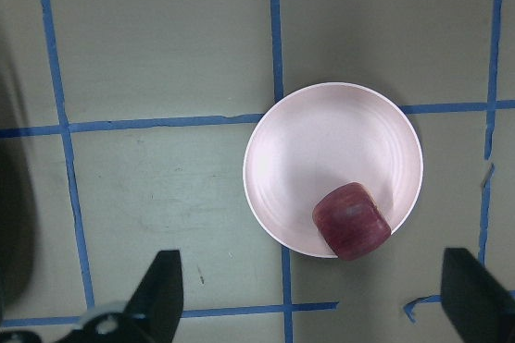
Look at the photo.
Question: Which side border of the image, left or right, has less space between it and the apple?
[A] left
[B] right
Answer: [B] right

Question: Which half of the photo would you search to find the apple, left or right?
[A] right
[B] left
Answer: [A] right

